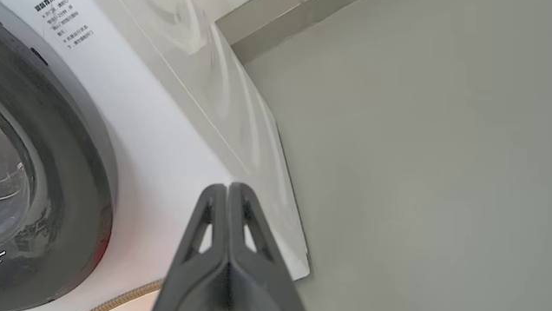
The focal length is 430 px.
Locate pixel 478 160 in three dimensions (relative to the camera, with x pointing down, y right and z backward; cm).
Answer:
(0.7, 29.2, -67.0)

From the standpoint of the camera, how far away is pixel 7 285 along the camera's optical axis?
0.51 metres

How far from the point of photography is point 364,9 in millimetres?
1151

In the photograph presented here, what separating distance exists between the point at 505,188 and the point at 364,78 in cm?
41.1

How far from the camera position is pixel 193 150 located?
1.515 ft

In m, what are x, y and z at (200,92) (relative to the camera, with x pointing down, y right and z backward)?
(-0.079, -0.096, -0.525)

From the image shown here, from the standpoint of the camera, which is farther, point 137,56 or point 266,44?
point 266,44

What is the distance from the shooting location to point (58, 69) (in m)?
0.38

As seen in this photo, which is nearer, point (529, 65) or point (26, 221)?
point (26, 221)

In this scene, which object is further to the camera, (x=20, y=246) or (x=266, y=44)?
(x=266, y=44)

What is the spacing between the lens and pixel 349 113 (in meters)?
0.89

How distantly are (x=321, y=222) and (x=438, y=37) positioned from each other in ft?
1.57

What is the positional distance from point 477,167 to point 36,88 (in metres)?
0.59

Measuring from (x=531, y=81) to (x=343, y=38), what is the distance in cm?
47.6

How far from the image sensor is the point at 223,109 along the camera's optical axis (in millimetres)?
588

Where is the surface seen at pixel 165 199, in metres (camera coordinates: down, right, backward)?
(0.053, -0.134, -0.498)

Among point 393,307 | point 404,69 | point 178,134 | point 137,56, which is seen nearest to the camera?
point 137,56

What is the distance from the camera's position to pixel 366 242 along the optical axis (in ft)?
2.14

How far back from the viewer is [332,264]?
0.65 metres

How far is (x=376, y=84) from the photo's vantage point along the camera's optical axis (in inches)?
36.09

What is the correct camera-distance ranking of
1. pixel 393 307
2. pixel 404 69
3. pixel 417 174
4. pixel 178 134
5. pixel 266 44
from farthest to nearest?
pixel 266 44
pixel 404 69
pixel 417 174
pixel 393 307
pixel 178 134

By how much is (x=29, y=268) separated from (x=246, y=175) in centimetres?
29.9

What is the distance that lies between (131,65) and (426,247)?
451 mm
